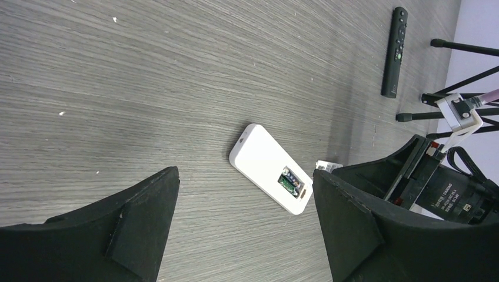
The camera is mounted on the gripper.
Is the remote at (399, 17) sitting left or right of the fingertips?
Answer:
Right
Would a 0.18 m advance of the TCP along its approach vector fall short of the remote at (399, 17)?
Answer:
Yes
